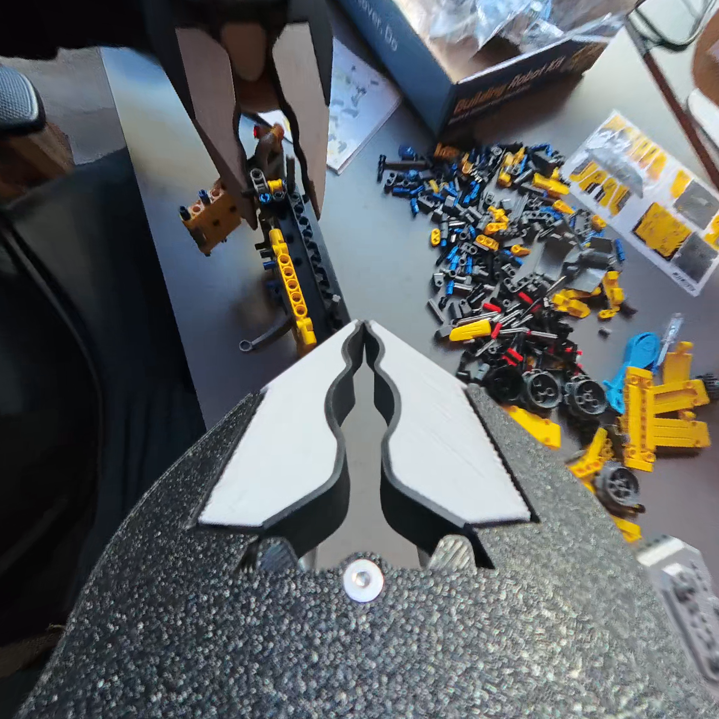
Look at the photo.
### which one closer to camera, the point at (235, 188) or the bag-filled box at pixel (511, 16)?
the point at (235, 188)

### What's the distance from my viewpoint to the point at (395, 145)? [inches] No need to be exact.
about 14 in

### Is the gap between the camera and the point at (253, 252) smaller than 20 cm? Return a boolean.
false

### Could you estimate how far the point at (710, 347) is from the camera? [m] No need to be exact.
about 0.34 m

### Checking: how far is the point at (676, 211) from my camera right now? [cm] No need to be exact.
about 37 cm

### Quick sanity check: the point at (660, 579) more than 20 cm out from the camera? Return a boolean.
true

